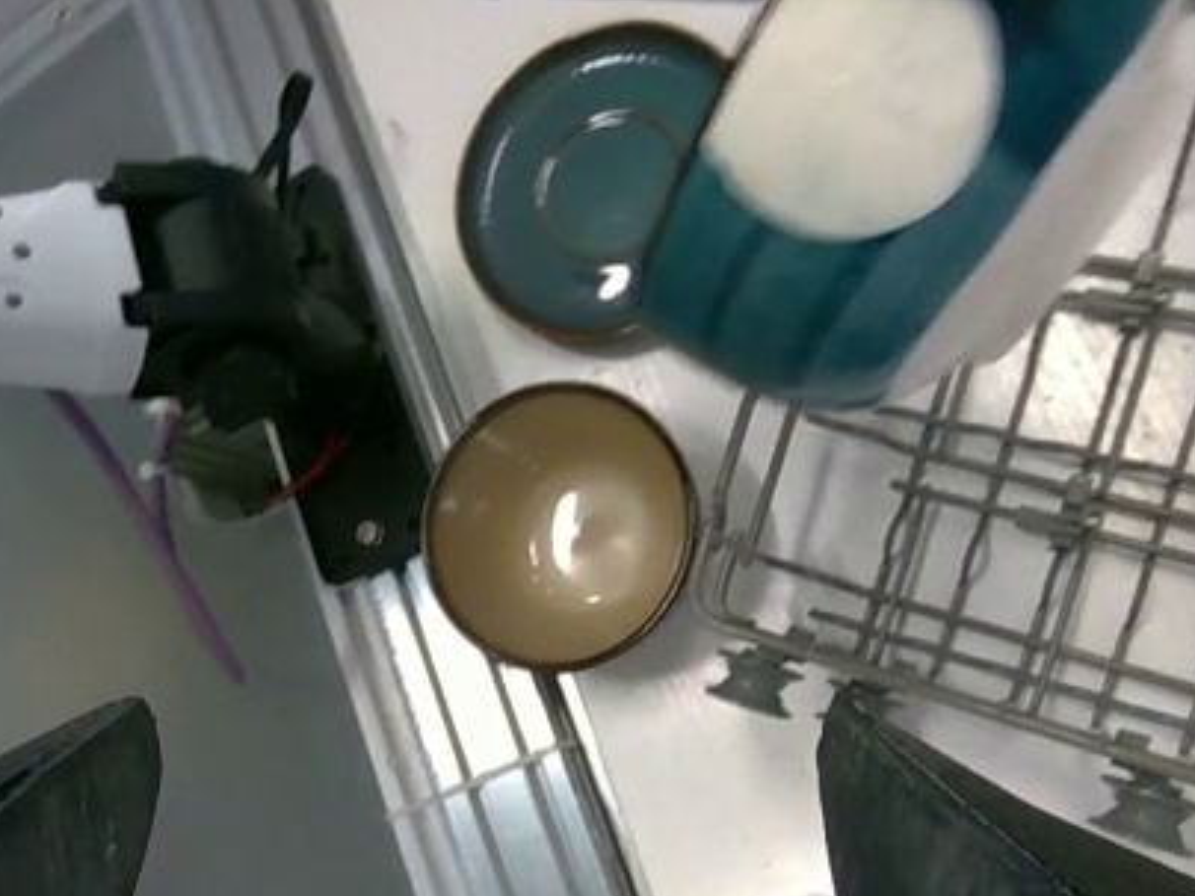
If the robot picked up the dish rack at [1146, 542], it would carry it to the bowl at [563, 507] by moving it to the left in the frame.
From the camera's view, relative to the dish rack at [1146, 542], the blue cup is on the left.
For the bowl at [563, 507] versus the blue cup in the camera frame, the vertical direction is down.
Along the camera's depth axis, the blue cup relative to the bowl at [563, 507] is closer.
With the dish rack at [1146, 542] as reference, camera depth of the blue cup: closer.
